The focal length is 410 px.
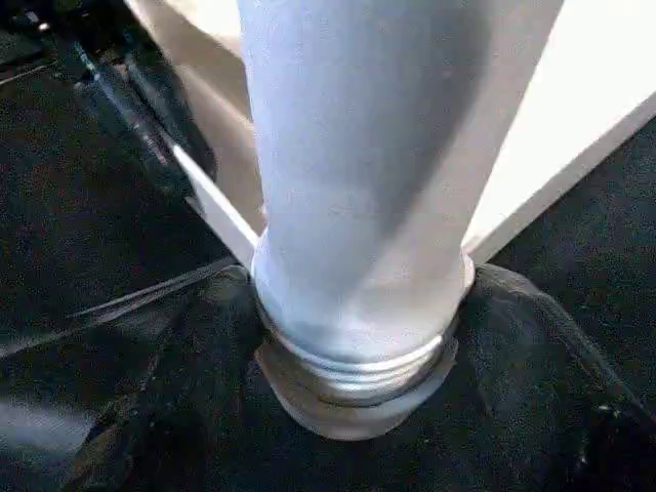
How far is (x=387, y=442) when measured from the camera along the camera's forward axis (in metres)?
0.123

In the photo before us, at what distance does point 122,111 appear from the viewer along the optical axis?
13.2 centimetres

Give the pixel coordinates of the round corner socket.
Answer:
(354, 374)
